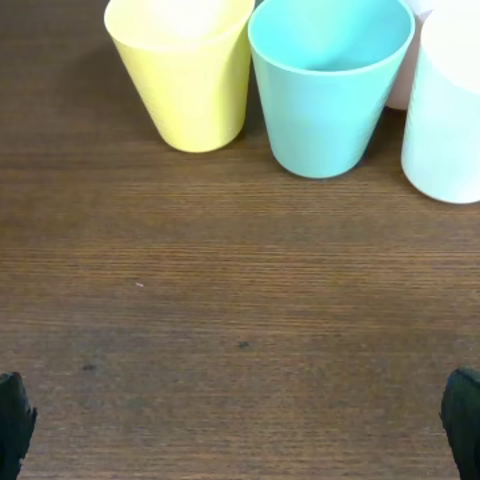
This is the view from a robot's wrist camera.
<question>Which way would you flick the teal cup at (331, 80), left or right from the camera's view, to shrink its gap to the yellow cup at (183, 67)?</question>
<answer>left</answer>
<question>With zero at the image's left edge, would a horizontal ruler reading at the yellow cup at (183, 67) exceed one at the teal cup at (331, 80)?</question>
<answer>no</answer>
